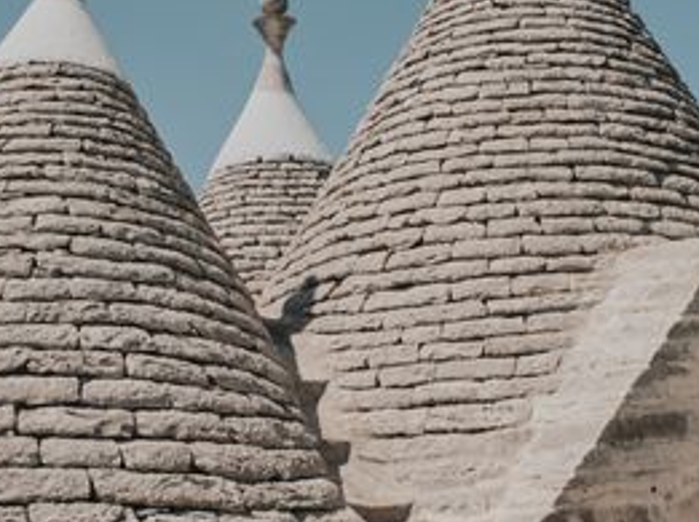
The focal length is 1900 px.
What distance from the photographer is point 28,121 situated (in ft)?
36.1

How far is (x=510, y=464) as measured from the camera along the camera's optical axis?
9.74 m

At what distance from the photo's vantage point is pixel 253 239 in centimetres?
1660

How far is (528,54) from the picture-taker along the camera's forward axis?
12393mm

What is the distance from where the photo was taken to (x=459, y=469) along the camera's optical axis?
32.5ft

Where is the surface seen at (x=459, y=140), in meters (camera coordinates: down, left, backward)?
(-0.76, -0.69, -11.93)

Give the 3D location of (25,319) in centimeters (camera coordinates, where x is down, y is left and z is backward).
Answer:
(30, 161, -968)

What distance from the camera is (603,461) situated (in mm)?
8728

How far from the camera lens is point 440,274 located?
36.5ft

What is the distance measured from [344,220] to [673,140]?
218 centimetres

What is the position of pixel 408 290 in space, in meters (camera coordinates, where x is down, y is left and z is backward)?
(0.17, -0.35, -11.20)

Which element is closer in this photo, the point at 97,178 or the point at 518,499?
the point at 518,499

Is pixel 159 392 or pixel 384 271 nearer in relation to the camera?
pixel 159 392

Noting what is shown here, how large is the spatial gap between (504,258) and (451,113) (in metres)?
1.50

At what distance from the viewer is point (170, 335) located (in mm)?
9896

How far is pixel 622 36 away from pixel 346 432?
383cm

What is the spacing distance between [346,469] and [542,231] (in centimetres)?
194

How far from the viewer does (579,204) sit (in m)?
11.3

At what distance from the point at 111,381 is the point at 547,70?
415 centimetres

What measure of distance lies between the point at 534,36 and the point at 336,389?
3066 millimetres

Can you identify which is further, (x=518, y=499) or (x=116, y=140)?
(x=116, y=140)
